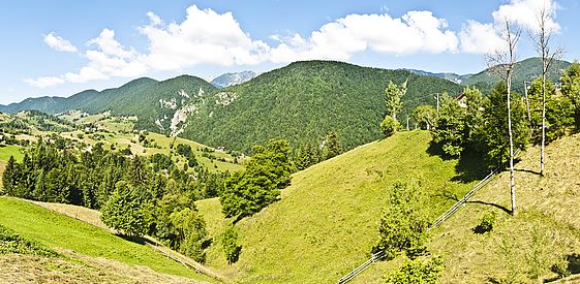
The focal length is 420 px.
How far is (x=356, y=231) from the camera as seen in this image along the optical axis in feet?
153

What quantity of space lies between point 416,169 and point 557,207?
75.3ft

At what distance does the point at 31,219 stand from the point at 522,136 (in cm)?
4901

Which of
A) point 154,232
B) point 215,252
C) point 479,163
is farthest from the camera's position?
point 154,232

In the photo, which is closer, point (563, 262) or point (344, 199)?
point (563, 262)

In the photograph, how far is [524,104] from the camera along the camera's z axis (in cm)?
4959

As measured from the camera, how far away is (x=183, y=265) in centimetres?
4184

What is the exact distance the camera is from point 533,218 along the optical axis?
3415 centimetres

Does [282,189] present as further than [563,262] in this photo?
Yes

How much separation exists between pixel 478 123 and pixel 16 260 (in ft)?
164

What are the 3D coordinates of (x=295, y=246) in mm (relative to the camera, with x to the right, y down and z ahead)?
(540, 12754, 50350)

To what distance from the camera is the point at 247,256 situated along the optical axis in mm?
54260

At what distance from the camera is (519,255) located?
29.7m

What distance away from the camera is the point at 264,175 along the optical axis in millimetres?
69928

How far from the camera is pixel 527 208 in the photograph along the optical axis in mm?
35792

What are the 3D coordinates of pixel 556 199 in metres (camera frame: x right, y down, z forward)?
(21.82, 4.83, 35.23)

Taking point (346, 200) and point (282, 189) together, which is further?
point (282, 189)

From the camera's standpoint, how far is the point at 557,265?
2461cm

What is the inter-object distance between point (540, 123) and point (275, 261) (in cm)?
3314

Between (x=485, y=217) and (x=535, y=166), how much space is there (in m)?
10.9

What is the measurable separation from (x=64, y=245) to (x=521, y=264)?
31.8 meters

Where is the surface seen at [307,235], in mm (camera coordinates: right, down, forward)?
(2074, 11663, 51195)

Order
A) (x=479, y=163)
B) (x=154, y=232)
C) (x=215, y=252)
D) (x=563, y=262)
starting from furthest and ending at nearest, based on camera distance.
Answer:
1. (x=154, y=232)
2. (x=215, y=252)
3. (x=479, y=163)
4. (x=563, y=262)
